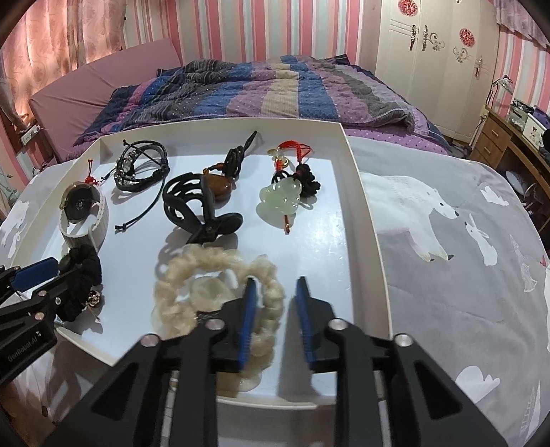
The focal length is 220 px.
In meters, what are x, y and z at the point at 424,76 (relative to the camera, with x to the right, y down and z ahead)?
(1.501, -1.487, 1.443)

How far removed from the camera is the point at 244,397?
8.7 cm

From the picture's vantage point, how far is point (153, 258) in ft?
0.478

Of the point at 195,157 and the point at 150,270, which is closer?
the point at 150,270

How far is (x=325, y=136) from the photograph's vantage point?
21.4 centimetres

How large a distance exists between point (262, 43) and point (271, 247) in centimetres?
273.1

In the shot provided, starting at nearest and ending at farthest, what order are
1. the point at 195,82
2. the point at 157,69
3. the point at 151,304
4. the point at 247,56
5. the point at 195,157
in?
the point at 151,304 < the point at 195,157 < the point at 195,82 < the point at 157,69 < the point at 247,56

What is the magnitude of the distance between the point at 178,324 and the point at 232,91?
1.252 m

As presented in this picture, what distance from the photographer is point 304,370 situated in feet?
0.331

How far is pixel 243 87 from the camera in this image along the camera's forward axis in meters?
1.081

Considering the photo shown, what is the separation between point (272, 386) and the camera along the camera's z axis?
3.75 inches

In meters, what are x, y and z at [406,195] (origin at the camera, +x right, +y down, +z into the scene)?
(0.129, -0.028, 0.186)

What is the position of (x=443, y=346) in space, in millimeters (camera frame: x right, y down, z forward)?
(116, 84, 99)

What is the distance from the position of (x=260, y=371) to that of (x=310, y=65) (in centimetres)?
202.1

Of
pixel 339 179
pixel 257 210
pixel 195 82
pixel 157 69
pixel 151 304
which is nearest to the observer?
pixel 151 304

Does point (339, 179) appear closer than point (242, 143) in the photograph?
Yes

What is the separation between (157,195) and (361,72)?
2146 mm

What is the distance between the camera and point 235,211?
17.5 centimetres

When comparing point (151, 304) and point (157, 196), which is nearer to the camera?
point (151, 304)

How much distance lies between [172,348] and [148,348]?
0.034ft

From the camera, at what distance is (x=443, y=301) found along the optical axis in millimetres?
119

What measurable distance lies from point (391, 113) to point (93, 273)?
1035 millimetres

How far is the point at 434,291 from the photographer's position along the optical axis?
12.6 cm
